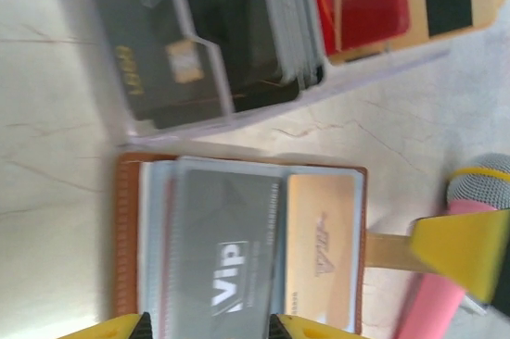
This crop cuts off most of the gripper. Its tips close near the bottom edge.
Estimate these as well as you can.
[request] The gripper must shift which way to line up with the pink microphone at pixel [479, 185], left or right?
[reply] Right.
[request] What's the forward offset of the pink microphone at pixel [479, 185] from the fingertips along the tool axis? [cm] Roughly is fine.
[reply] 17 cm.
